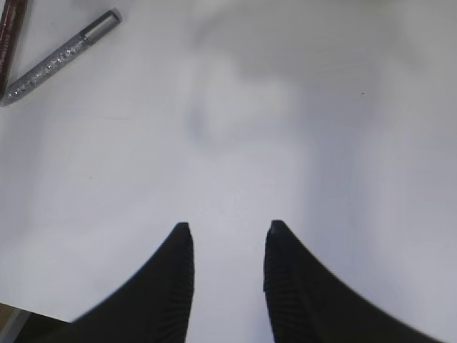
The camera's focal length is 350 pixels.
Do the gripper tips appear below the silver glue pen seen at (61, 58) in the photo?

Yes

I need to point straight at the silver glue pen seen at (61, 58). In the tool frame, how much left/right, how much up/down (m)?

Left by 0.137 meters; up by 0.026 meters

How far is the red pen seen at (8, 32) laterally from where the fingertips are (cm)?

Left by 18.5 centimeters

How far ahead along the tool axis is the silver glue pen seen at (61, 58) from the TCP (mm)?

215 millimeters

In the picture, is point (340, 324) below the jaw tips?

Yes

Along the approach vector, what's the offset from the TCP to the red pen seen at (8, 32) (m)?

0.229 meters

